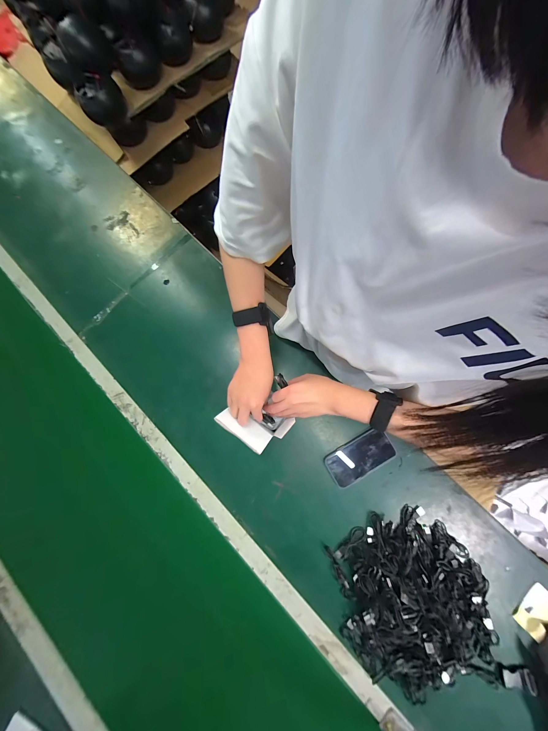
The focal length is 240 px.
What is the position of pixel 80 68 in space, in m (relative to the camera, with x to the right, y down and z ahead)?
(-0.561, -0.861, 0.697)

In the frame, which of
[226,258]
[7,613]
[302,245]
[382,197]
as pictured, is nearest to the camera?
[382,197]

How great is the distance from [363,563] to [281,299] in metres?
1.06

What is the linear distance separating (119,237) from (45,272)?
203 millimetres

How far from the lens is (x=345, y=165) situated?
187 millimetres

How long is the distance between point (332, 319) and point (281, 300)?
0.94 metres

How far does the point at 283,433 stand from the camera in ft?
1.35

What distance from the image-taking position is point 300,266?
299 millimetres

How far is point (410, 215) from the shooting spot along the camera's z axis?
7.09 inches

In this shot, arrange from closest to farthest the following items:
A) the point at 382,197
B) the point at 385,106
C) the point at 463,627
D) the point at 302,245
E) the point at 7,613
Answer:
1. the point at 385,106
2. the point at 382,197
3. the point at 302,245
4. the point at 463,627
5. the point at 7,613

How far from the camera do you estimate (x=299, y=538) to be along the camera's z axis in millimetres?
505

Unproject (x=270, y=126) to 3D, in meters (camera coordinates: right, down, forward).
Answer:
(-0.003, -0.205, 0.206)

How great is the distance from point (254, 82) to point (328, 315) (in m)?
0.23

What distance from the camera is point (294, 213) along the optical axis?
0.26 meters

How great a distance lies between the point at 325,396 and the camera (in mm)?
377

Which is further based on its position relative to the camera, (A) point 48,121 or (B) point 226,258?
(A) point 48,121

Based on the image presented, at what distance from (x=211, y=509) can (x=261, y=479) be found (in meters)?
0.12

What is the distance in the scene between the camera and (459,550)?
47.7 centimetres

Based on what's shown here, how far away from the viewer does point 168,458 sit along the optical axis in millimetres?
547

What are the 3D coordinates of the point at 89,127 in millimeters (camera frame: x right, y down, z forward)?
(-581, -749, 757)

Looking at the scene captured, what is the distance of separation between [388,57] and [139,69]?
99.6cm

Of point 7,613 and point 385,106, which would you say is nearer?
point 385,106

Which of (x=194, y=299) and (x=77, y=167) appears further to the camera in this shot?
(x=77, y=167)
